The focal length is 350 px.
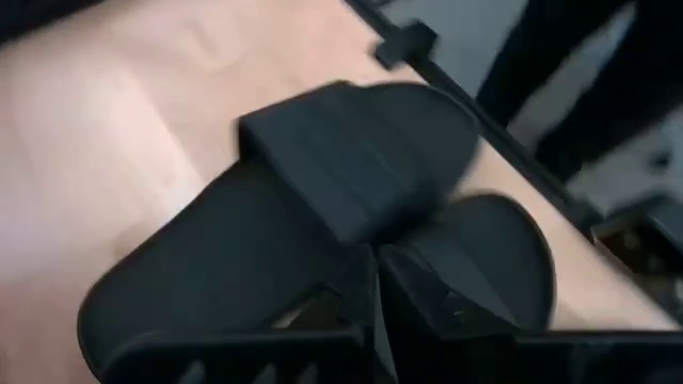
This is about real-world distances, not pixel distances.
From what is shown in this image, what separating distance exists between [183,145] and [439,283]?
23.1 cm

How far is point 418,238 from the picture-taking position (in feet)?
0.584

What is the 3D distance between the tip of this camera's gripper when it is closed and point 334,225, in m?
0.074

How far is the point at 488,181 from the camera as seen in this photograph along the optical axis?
0.245 m

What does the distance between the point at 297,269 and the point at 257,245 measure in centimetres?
2.9

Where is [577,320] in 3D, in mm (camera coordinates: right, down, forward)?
(146, 78, 214)

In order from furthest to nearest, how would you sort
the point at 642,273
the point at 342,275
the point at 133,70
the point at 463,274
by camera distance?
the point at 133,70, the point at 642,273, the point at 463,274, the point at 342,275

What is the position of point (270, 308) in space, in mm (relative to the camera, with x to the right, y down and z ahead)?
(-43, 66, 200)

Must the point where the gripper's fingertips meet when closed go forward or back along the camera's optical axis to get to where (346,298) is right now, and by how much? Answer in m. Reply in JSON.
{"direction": "back", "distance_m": 0.040}

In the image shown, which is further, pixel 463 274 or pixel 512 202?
pixel 512 202

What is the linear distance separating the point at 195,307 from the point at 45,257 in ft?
0.377

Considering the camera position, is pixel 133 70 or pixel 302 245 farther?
pixel 133 70

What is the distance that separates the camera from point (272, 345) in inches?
1.39

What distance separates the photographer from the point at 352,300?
6.9cm

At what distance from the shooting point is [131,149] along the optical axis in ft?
0.825

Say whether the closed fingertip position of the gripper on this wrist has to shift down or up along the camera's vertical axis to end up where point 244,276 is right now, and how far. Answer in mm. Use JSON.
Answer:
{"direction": "down", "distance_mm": 30}

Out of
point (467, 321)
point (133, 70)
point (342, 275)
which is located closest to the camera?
point (467, 321)

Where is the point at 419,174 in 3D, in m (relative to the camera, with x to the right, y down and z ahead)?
(0.045, -0.013, 0.207)

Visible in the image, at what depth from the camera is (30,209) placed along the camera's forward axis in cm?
23.6

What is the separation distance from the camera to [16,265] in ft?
0.733

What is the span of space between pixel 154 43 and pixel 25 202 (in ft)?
0.504

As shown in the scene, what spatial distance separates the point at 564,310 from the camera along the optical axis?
0.216 metres

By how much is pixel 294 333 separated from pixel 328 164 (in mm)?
165

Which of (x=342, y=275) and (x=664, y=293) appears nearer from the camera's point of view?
(x=342, y=275)

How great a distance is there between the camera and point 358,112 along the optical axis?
221 mm

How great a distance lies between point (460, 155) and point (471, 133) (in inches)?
0.92

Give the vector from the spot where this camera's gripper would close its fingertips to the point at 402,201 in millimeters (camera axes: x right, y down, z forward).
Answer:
(23, -16, 85)
